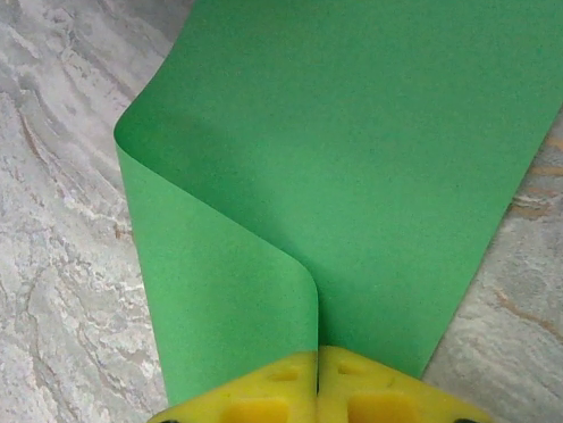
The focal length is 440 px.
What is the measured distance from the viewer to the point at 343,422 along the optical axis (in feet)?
0.208

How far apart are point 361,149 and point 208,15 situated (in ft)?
0.196

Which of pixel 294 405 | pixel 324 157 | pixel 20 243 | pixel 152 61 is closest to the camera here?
pixel 294 405

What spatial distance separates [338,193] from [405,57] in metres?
0.032

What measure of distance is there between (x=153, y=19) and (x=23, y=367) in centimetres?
12.5

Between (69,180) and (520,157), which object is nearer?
(520,157)

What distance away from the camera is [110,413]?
136 millimetres

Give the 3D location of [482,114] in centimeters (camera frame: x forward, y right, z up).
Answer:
(8.2, 3.9, 1.9)

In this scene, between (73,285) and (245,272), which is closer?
(245,272)

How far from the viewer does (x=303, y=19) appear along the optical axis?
0.338ft

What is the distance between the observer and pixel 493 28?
8.2 centimetres

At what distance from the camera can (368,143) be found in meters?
0.093

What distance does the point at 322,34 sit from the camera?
10.0 cm

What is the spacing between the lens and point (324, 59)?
99 mm

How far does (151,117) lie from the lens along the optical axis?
12.7 cm

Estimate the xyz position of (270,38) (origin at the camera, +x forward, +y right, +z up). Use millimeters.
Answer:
(107, -3, 42)

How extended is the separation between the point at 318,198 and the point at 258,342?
1.45 inches

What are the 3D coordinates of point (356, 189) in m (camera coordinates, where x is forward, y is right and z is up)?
(0.094, 0.016, 0.005)

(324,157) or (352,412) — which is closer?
(352,412)

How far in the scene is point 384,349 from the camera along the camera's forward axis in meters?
0.090

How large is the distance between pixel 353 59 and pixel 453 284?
0.171 feet

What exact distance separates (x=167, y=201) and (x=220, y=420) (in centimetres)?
6.6

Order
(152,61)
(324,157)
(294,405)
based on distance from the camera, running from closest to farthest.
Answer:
(294,405), (324,157), (152,61)
